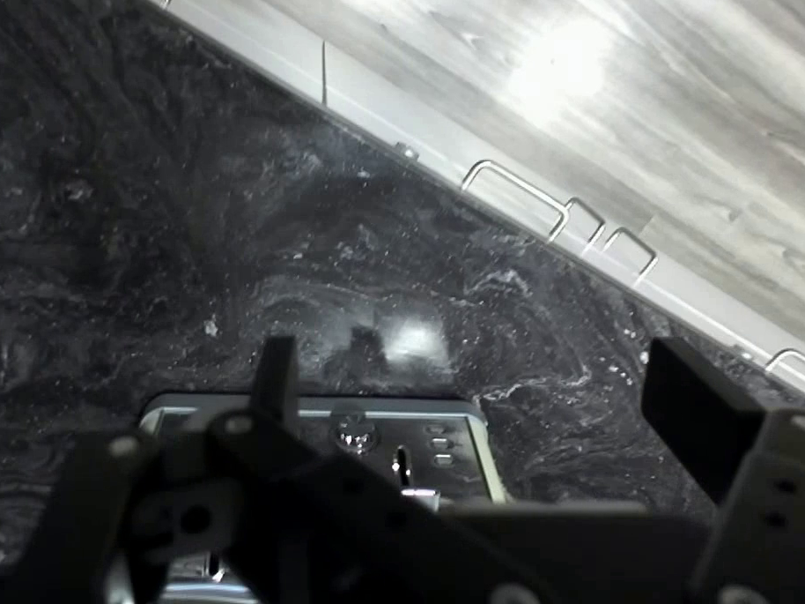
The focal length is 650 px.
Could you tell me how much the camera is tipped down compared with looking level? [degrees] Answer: 62 degrees
